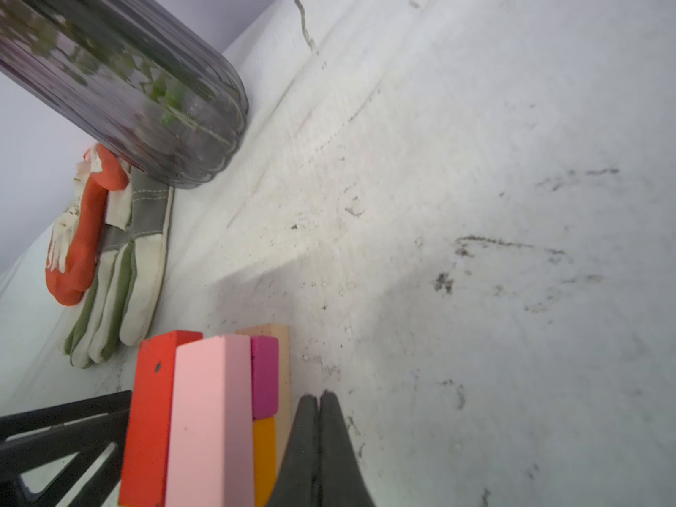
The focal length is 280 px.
distance from camera to the spot at (538, 45): 127 millimetres
distance from camera to the orange block near (264, 457): 110 millimetres
distance from camera to the spot at (499, 122): 126 millimetres
distance from camera to the spot at (280, 431): 123 millimetres
distance from camera to the spot at (370, 384): 121 millimetres
